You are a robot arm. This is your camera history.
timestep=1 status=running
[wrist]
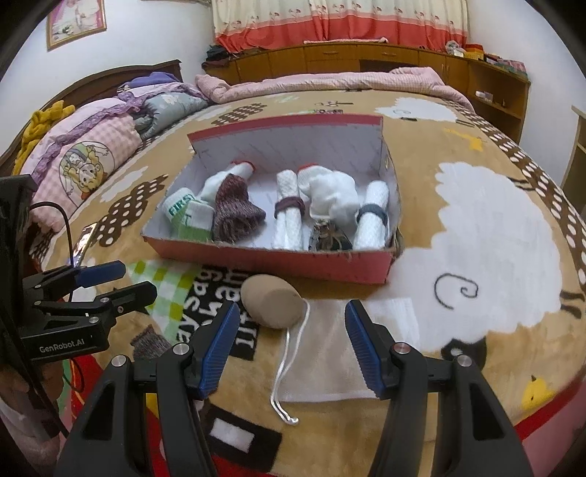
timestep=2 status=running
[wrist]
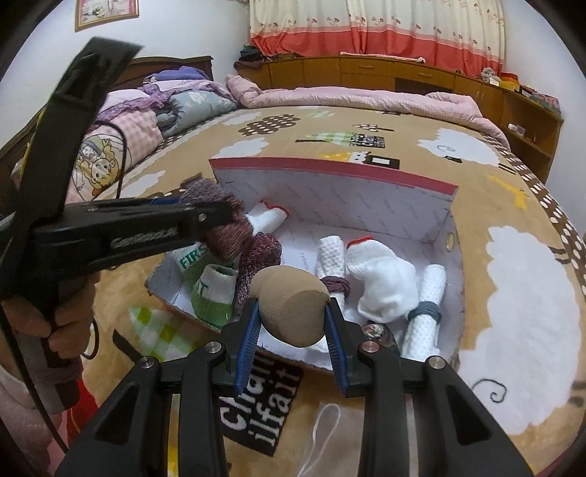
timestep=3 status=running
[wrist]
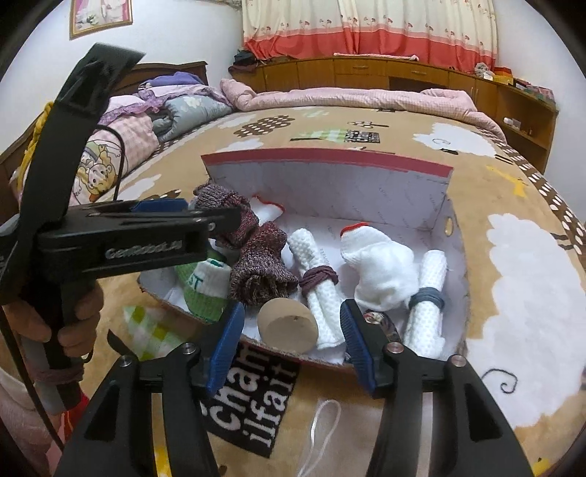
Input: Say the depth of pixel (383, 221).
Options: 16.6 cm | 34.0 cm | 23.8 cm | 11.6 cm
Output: 23.8 cm
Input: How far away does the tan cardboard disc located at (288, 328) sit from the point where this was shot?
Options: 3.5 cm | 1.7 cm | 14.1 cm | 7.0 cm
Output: 14.1 cm
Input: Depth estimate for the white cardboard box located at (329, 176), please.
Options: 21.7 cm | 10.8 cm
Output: 21.7 cm
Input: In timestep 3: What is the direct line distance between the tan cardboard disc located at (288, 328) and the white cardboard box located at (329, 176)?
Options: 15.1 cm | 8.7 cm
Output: 15.1 cm
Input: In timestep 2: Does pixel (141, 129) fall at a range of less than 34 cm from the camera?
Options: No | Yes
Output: No
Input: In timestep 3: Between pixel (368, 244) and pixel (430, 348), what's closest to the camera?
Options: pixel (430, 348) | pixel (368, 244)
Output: pixel (430, 348)
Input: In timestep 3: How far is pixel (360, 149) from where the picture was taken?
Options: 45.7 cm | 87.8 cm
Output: 45.7 cm
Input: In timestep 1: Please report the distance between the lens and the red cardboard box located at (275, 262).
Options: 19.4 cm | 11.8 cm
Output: 19.4 cm
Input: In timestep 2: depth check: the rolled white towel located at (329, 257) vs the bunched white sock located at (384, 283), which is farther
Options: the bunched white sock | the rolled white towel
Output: the rolled white towel
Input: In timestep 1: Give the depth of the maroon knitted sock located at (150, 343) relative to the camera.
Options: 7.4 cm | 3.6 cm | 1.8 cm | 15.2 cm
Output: 15.2 cm
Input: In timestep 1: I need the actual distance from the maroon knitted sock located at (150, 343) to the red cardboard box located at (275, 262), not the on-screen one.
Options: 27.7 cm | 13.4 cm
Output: 13.4 cm
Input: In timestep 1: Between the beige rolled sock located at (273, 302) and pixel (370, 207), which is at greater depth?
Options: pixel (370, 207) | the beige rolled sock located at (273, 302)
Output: pixel (370, 207)
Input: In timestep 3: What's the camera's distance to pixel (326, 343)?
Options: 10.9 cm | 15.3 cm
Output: 15.3 cm
